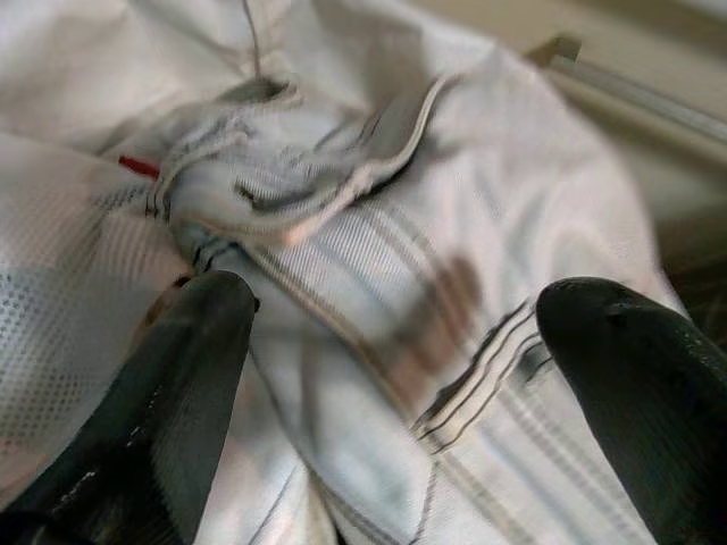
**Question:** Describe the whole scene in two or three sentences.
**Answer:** Two dark gripper fingers reach in from the lower left and lower right over a rumpled heap of pale, whitish fabric. The fabric has stitched seams, dark-edged bands, a brownish patch and a small red tab, and a perforated or mesh-like white area lies at the left. The image is blurry, and a pale surface with a bar-like edge is visible at the upper right.

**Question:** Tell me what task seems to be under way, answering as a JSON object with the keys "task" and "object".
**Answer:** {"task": "reaching to grasp or handle fabric", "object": "pale, crumpled cloth with stitched seams"}

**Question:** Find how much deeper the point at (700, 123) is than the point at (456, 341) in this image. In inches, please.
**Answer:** 5.5 inches.

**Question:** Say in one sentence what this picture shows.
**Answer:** It shows a close, blurry view of two black gripper fingers over crumpled, light-coloured cloth with visible seams.

